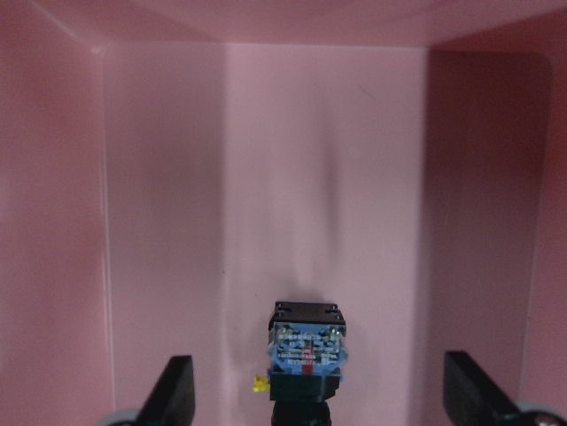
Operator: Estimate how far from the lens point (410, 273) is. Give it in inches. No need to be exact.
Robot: The depth is 8 in.
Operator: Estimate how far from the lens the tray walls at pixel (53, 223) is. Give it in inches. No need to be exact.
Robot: The depth is 7 in.
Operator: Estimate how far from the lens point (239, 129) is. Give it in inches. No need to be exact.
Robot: The depth is 8 in.
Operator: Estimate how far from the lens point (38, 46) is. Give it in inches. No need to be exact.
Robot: The depth is 6 in.
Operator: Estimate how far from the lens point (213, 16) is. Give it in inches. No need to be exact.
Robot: The depth is 7 in.
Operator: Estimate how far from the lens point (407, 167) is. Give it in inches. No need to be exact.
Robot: The depth is 8 in.
